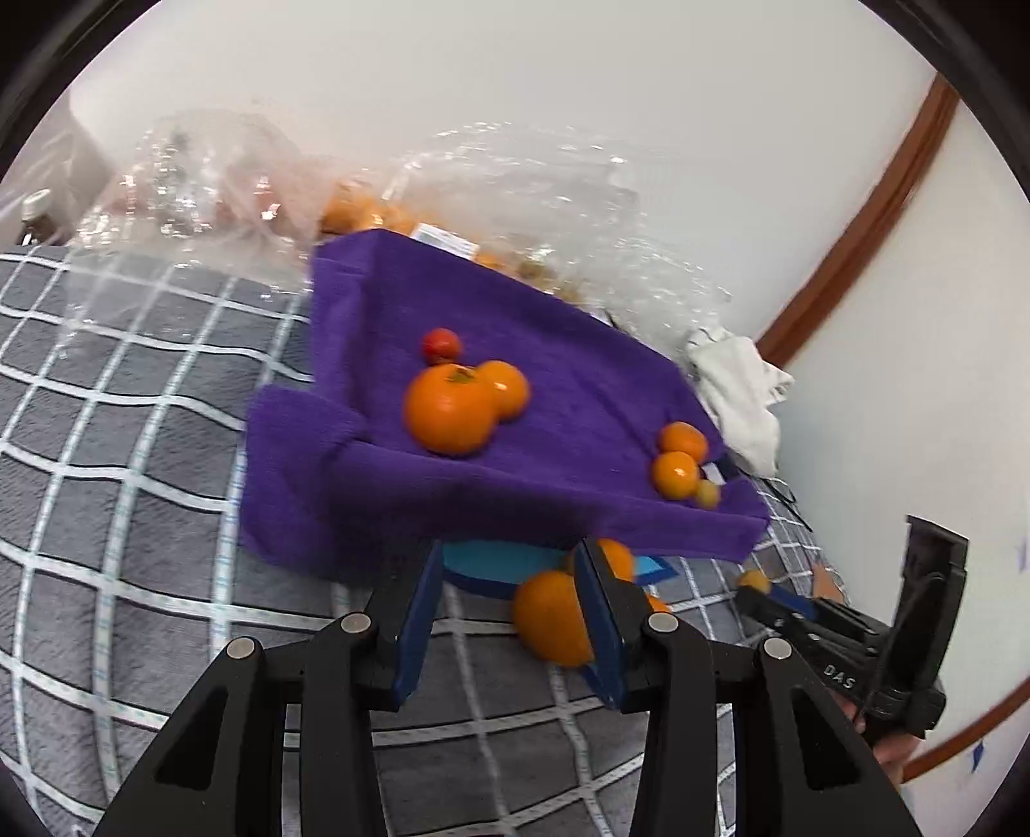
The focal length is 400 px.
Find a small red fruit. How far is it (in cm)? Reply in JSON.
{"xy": [441, 347], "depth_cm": 21.2}
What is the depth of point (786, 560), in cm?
32.4
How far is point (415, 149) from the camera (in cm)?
28.0
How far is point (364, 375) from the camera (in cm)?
17.2
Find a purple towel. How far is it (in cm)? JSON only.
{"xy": [338, 478], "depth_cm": 11.1}
